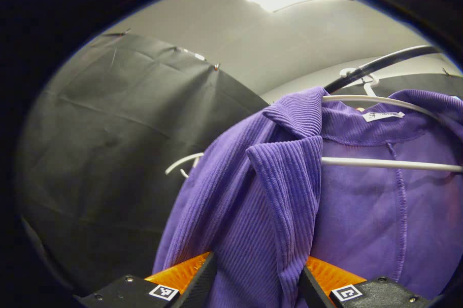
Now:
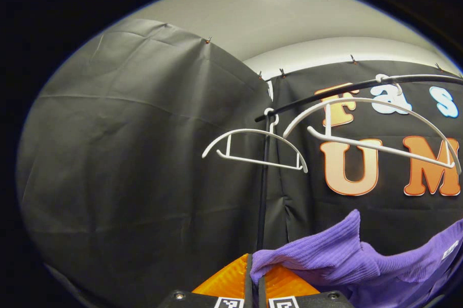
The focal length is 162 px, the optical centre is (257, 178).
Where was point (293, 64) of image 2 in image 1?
hidden
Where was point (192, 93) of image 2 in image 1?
[193, 119]
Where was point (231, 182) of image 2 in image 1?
hidden
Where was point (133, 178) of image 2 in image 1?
[122, 188]
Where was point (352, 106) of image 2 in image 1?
hidden
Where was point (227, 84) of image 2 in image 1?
[233, 112]
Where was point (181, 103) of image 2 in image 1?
[180, 128]
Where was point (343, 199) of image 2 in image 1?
hidden
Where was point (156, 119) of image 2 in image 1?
[152, 140]
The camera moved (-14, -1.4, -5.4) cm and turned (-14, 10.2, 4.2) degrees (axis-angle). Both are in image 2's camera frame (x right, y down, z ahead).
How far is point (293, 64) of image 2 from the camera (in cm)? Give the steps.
Same point in image 1: hidden, so can't triangulate
Estimated depth: about 136.8 cm
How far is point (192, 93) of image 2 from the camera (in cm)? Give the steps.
Same point in image 1: (193, 119)
Lens distortion: too large to triangulate
Estimated depth: about 52.2 cm
